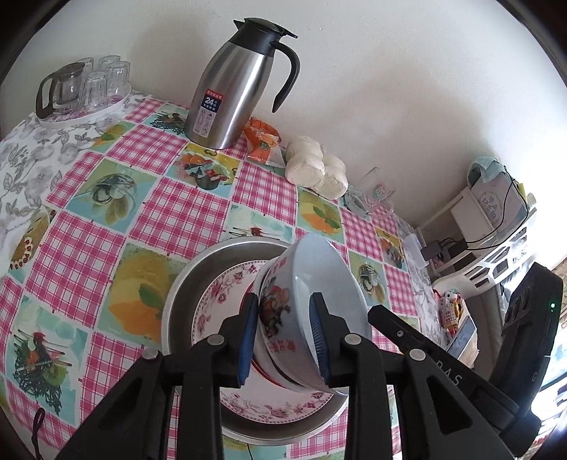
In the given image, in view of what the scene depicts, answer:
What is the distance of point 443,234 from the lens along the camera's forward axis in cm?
78.6

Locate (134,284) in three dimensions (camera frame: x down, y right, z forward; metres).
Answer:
(0.047, -0.173, 0.208)

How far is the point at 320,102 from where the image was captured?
1.501 ft

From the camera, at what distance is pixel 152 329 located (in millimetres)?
195

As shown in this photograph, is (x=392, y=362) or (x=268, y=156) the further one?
(x=268, y=156)

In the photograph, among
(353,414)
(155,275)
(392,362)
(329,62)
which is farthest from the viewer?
(329,62)

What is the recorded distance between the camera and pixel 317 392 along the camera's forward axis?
0.200 m

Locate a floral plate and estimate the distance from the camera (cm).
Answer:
(220,304), 21.5 cm

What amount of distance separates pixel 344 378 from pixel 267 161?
1.418 feet

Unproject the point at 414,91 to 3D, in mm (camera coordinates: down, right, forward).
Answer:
(-401, 348, 389)

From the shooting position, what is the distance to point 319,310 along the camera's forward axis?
10.4 centimetres

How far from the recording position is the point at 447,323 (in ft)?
1.668

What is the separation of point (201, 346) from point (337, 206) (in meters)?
0.482

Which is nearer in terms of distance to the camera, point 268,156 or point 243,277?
point 243,277

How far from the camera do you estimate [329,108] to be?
469 mm

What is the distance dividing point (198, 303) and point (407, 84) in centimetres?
64.4

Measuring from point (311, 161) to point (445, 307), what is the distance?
61.9 cm

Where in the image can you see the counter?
(85, 241)

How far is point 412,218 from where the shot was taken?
0.753 metres

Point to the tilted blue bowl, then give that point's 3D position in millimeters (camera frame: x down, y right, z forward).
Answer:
(338,283), at (35, 49, 187)
